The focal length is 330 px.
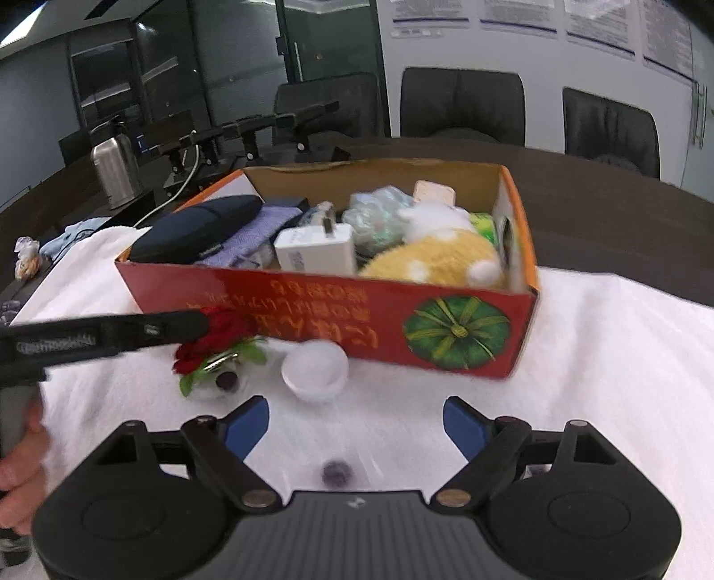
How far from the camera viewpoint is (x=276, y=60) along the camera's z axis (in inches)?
90.63

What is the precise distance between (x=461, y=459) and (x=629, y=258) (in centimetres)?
32.2

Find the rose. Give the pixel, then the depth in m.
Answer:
(213, 341), 0.186 m

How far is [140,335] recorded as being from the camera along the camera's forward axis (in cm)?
13.8

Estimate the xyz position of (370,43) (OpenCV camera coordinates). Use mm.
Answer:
(86, -2296, 2005)

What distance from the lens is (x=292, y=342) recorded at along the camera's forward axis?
0.24 metres

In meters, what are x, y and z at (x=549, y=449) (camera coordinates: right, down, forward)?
(0.053, 0.036, 0.077)

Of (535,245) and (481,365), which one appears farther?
(535,245)

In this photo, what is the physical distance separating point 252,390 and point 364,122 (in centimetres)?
129.3

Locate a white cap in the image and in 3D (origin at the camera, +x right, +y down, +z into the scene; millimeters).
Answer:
(315, 370), at (-27, 29, 198)

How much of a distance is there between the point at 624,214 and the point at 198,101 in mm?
4019

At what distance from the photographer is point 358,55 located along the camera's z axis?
2.12 meters

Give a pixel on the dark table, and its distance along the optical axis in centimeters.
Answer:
[625,224], 34.5 centimeters

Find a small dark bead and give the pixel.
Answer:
(336, 472)

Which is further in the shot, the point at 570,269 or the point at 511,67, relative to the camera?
the point at 511,67

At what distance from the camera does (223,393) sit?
20.7 centimetres

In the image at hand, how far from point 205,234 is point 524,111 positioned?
1.23 meters

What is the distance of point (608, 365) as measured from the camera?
0.601ft

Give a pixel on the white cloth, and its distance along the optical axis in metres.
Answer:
(602, 379), 0.177 metres

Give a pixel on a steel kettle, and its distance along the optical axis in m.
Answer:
(113, 171), 0.657 m

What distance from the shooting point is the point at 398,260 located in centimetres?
20.7

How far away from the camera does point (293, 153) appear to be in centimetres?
51.2

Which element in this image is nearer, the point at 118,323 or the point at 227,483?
the point at 227,483
